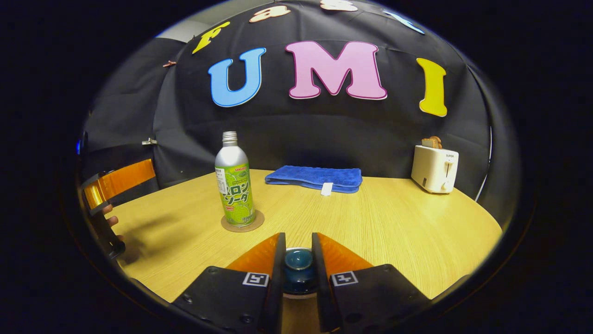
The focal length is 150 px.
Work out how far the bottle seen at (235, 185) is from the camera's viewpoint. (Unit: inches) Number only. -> 9.9
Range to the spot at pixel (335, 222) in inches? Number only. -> 11.6
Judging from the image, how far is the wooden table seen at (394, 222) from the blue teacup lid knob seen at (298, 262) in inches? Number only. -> 11.0
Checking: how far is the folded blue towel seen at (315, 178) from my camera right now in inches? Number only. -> 22.6
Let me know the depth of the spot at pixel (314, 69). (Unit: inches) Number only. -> 18.0
